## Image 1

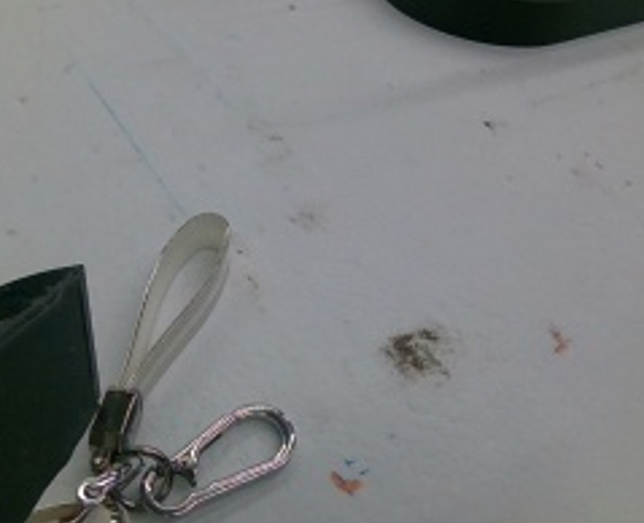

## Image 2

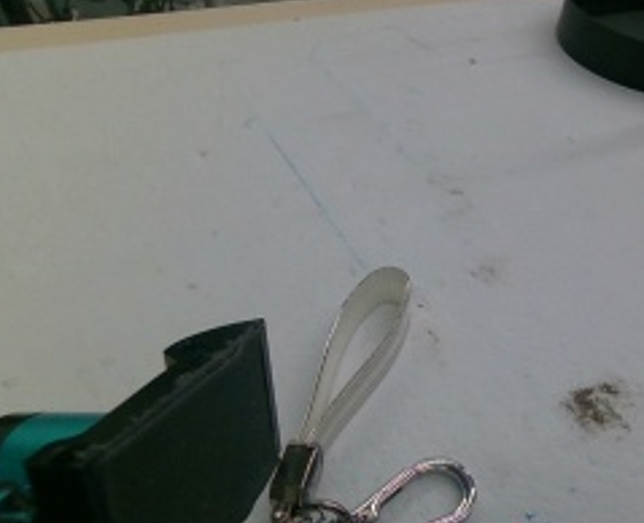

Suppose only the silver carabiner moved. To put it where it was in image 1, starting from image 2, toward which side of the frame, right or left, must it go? Left.
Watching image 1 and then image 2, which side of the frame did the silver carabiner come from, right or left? Left.
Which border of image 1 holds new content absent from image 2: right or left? Right.
